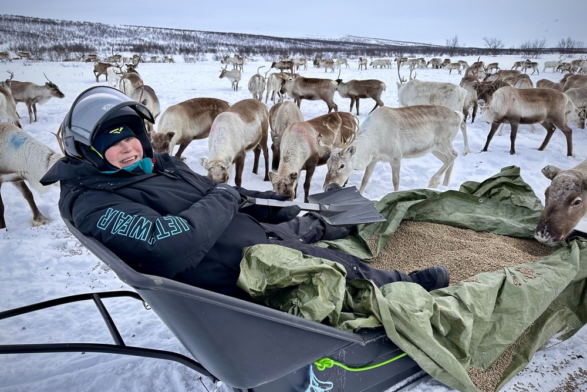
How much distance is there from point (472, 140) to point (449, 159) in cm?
337

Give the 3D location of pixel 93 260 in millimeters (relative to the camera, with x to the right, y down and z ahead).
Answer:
(-1842, 595, 3133)

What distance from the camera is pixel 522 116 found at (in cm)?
689

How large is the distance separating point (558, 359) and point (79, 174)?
280cm

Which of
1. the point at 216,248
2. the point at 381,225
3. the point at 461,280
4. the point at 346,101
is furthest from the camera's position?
the point at 346,101

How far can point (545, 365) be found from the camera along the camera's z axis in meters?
2.00

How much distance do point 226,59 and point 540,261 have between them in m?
22.6

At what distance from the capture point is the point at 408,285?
187 cm

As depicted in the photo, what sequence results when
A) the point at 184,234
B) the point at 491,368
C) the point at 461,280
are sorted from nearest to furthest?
the point at 184,234 < the point at 491,368 < the point at 461,280

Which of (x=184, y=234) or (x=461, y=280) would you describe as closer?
(x=184, y=234)

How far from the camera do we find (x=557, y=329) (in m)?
2.14

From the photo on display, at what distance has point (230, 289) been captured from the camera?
1610 millimetres

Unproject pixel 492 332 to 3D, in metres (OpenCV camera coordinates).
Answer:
(1.11, 0.77, 1.91)

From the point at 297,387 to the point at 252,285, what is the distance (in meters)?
0.54

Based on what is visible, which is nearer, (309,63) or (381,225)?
(381,225)

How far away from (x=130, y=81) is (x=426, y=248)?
9706 millimetres

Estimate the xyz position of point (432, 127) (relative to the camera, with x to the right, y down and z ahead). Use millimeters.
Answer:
(2098, -1034, 5117)

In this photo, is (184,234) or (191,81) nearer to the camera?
(184,234)

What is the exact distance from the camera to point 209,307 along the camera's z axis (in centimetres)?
116

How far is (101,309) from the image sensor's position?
1908mm

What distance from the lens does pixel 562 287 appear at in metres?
2.05

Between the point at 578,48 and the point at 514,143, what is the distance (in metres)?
53.9

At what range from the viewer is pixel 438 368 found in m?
1.65
